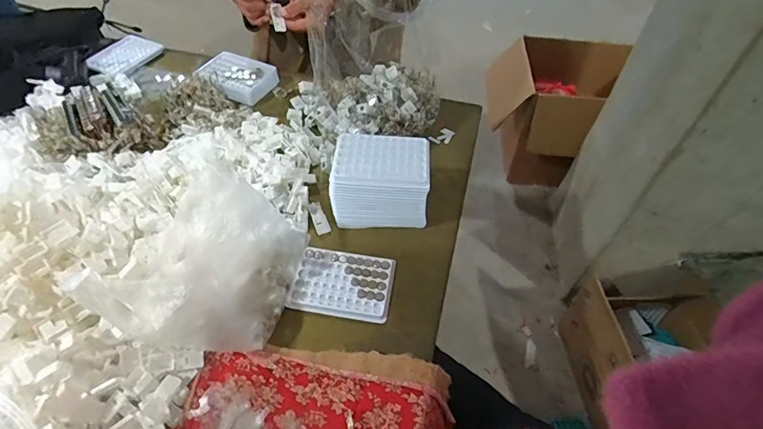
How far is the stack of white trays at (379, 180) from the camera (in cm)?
59.6
